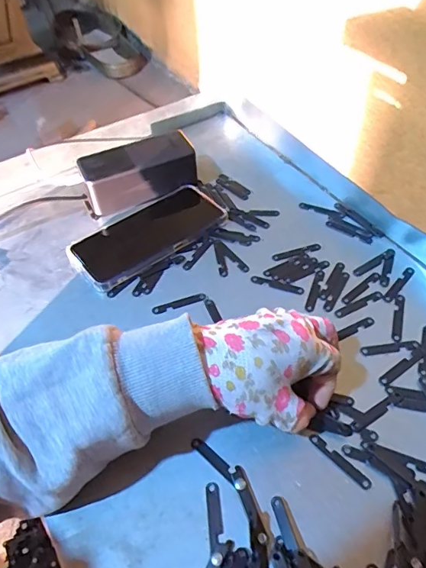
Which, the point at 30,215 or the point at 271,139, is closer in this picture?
the point at 30,215

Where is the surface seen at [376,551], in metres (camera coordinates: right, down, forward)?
(0.107, 0.175, 0.296)

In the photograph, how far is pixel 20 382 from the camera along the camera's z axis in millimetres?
287

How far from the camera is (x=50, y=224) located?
519mm

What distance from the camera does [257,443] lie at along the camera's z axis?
1.138ft

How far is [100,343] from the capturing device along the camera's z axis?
294 mm

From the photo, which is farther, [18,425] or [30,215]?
[30,215]

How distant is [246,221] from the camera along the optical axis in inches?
19.93

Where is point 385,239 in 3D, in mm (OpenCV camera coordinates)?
(179, -46, 478)

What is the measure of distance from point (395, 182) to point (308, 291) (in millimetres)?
1129

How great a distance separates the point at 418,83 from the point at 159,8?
138.9 centimetres

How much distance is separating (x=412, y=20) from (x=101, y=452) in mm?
1230

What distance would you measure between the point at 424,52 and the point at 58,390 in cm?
122.0

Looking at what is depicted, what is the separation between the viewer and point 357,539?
0.301m

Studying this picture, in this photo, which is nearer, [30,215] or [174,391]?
[174,391]

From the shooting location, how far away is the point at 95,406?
28.1cm

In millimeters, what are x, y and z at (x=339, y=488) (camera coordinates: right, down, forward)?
(90, 146, 325)

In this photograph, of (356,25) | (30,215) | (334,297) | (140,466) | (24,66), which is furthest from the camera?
(24,66)

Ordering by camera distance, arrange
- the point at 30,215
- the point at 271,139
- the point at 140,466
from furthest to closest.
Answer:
1. the point at 271,139
2. the point at 30,215
3. the point at 140,466

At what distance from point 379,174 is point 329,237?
1.059 meters

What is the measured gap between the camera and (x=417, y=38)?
44.17 inches

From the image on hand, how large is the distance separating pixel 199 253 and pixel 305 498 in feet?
0.841

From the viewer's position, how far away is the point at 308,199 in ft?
1.738
